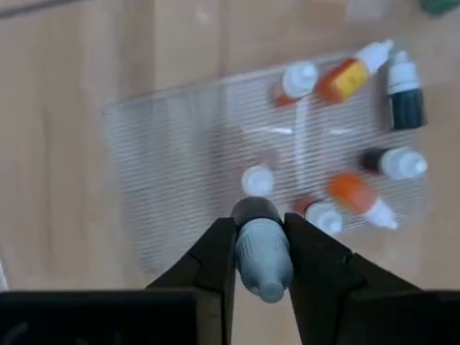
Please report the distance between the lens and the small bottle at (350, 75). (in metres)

0.188

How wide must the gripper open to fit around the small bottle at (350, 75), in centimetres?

1.8

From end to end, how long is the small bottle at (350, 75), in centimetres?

5.9

